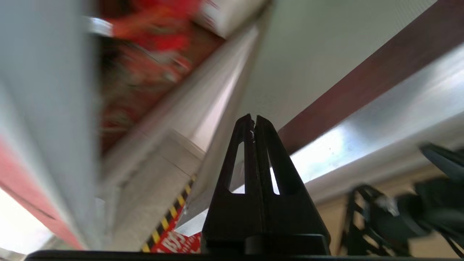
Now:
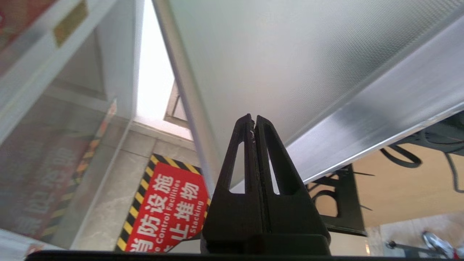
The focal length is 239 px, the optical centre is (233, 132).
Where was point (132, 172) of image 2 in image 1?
[173, 186]
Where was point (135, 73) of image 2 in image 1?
[214, 102]
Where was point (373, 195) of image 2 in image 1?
out of view
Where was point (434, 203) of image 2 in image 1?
out of view
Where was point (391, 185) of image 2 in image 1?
out of view
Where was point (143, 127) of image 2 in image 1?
[194, 147]
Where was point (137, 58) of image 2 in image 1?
[221, 92]
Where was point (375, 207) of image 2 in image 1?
out of view
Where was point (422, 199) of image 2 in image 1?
out of view
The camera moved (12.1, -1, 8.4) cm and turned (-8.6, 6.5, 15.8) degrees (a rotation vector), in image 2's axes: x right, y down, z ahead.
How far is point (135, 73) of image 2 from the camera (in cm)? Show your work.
Match in image 1: (214, 102)
Lens distortion: small
With the camera's turn undone = (214, 102) rotated by (8.6, -6.5, -15.8) degrees = (173, 75)
Shift in x = 173 - 135 = 38 px
Pixels from centre = 173 - 233 = -60 px
Depth = (focal length * move right - pixels from centre * move ahead) / shift = (239 * 12.1 - (-60) * 8.4) / 38 = (2891.9 - (-504)) / 38 = 3395.9 / 38 = 89.4 cm
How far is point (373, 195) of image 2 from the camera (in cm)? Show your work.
Match in image 1: out of view, so can't triangulate
Depth: about 130.8 cm
